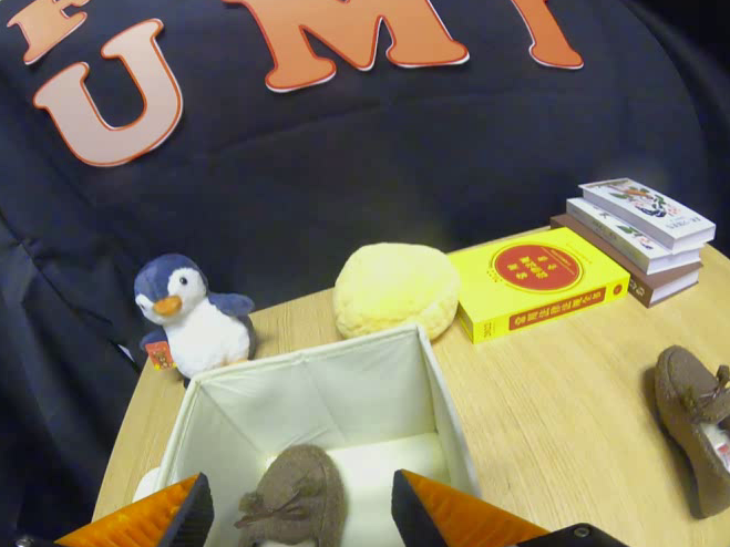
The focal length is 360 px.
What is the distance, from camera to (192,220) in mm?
627

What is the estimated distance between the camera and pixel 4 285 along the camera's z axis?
492 millimetres

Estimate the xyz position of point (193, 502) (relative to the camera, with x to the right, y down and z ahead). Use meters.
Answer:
(-0.059, 0.093, 0.094)

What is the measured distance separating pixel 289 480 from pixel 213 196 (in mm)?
548

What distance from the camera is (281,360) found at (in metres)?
0.256

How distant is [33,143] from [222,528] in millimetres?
848

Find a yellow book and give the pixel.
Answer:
[537,282]

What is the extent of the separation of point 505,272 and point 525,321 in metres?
0.095

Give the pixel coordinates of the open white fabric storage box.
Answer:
(441, 406)

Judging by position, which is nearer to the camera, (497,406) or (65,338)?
(497,406)

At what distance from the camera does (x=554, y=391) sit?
1.106 ft

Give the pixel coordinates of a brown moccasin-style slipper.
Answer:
[286, 545]

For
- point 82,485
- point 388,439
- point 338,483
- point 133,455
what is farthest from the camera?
point 82,485

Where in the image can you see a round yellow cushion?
(397,288)

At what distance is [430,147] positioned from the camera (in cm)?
60.9

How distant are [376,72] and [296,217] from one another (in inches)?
13.32

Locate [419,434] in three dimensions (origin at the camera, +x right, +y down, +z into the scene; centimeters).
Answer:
(5.8, 17.3, 31.4)

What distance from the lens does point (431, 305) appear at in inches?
16.16

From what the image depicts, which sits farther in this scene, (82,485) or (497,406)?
(82,485)

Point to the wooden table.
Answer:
[557,418]

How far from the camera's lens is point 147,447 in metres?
0.367

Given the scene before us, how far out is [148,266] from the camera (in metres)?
0.404

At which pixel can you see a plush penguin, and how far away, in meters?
(192,318), 0.434 meters
